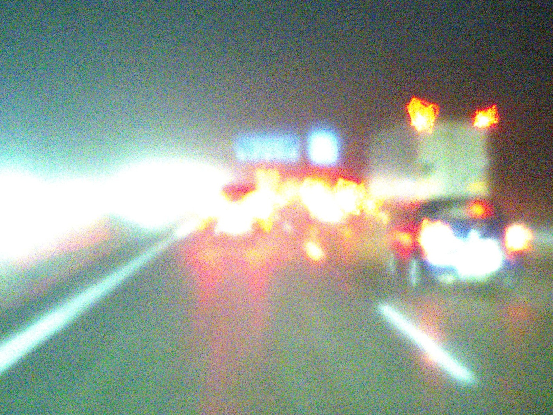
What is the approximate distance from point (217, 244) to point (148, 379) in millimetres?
19842

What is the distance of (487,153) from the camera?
135ft

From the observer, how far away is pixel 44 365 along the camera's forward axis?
10.4 metres

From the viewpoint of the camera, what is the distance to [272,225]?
29582 mm

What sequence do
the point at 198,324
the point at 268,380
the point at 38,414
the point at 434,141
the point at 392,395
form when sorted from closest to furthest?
the point at 38,414 → the point at 392,395 → the point at 268,380 → the point at 198,324 → the point at 434,141

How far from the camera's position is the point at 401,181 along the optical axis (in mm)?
41139

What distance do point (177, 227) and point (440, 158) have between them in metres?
14.3

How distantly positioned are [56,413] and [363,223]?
136 ft

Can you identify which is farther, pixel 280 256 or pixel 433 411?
pixel 280 256

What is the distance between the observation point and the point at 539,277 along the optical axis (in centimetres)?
1580

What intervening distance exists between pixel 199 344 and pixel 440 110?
1199 inches

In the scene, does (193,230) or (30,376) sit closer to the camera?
(30,376)

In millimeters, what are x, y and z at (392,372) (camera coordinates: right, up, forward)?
(990, -1393, 10102)

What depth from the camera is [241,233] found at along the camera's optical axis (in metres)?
29.3

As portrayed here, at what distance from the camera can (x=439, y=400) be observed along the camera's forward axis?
28.5 ft

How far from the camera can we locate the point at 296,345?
11905 mm

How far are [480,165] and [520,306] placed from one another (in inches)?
1014

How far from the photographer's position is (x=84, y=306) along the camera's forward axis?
15.5 m

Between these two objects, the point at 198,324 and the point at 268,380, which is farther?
the point at 198,324

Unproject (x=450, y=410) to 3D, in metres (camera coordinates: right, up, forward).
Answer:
(1.25, -1.45, 8.54)

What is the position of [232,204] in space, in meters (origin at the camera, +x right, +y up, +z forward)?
(-1.10, 0.06, 29.54)

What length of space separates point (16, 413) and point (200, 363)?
2.67 metres

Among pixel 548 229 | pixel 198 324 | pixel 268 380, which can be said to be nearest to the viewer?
pixel 268 380
